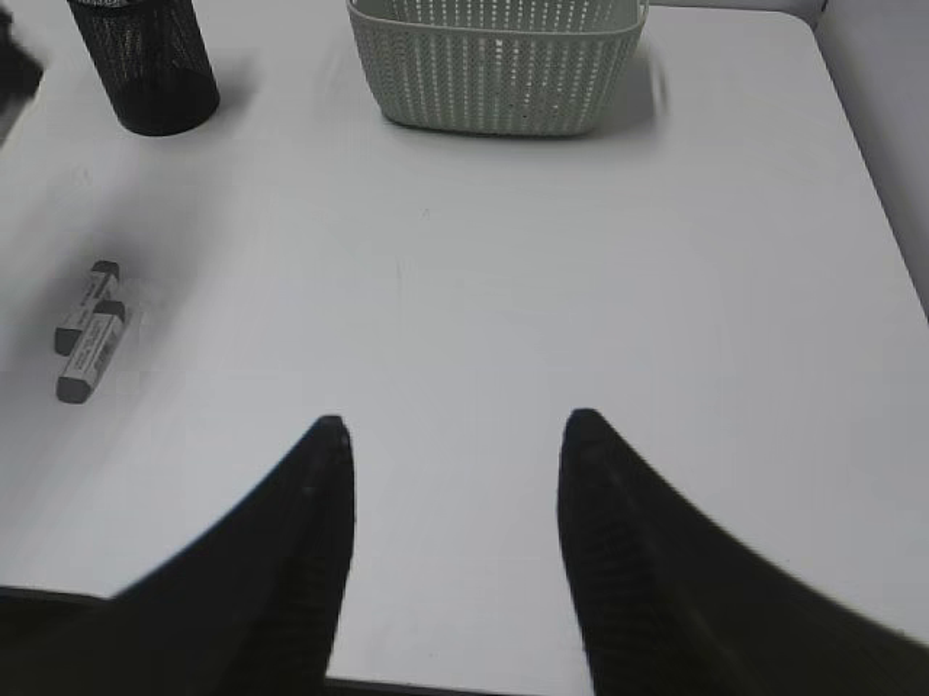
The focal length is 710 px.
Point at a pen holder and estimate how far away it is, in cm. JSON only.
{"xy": [144, 65], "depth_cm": 49.4}
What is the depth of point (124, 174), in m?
0.505
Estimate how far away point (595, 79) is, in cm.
48.9
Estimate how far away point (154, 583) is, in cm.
7.3
